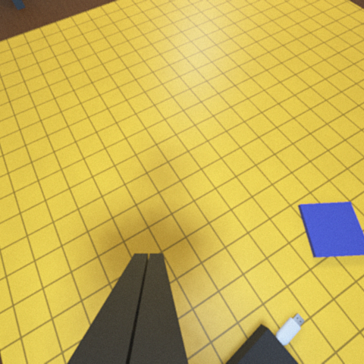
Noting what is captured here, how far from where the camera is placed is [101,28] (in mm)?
598

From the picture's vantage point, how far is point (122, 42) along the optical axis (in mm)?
575

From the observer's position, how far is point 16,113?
46.8cm

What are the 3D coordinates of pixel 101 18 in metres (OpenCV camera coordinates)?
(-0.241, -0.484, 0.616)

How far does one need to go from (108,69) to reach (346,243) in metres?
0.622

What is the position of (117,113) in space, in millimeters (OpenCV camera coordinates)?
(-147, -156, 475)

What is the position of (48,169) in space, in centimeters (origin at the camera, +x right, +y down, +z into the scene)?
(-27.1, -2.5, 41.3)

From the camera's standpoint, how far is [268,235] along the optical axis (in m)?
0.376

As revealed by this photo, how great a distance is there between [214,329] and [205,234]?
0.456 feet

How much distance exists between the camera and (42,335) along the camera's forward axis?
0.997 feet

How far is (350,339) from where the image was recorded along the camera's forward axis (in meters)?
0.321

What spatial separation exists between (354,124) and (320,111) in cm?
7.1

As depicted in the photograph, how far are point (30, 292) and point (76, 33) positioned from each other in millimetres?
658

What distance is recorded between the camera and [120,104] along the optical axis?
48.6 cm

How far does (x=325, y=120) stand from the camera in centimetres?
48.1

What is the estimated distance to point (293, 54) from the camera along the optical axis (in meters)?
0.564
